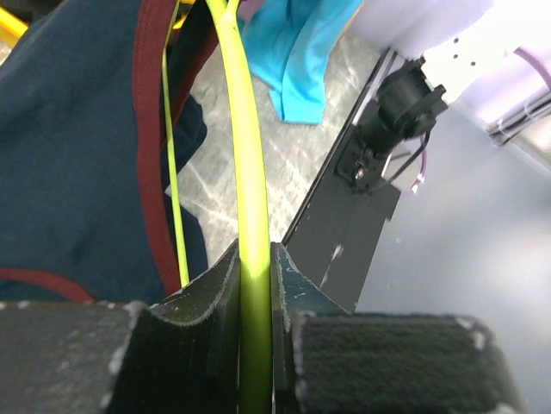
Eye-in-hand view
the depth at the point at (378, 20) in centimeters?
Answer:
68.4
Answer this for the image: the point at (276, 239) closer to the camera than the point at (54, 254)? Return a boolean.
Answer:
false
what depth is the point at (73, 385) at
(Unit: centimeters)
Answer:
2.9
Is the point at (283, 150) at less than 24 centimetres from the camera? Return a boolean.
Answer:
false
Estimate the camera's range to the point at (442, 255). (Unit: centimeters)
Answer:
51.5
Work out how far the point at (515, 213) is from the camera's viewpoint. (Unit: centimeters)
Answer:
63.1
